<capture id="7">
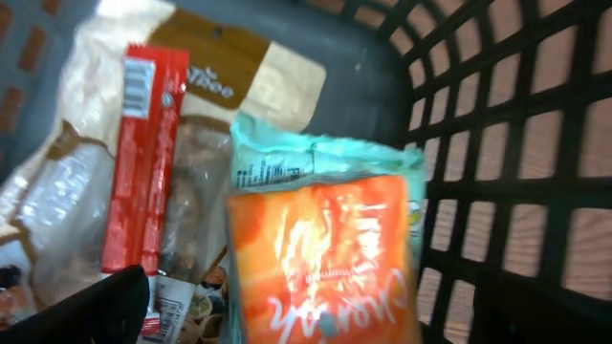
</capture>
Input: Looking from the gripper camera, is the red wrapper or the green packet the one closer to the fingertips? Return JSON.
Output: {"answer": "green packet"}
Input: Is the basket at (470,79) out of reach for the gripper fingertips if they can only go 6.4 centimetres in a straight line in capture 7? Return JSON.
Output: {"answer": true}
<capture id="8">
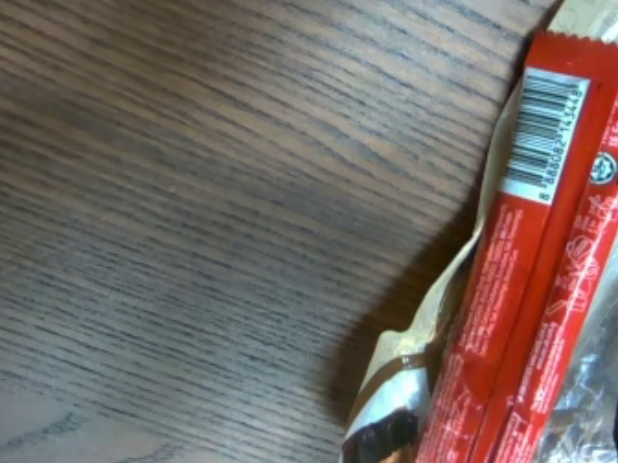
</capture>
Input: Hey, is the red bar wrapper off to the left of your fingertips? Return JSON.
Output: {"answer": false}
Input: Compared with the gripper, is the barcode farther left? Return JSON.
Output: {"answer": false}
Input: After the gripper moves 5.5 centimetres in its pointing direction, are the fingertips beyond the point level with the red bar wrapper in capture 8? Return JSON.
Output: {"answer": false}
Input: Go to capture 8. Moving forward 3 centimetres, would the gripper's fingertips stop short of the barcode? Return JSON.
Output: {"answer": true}
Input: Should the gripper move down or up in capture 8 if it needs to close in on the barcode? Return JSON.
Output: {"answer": "up"}
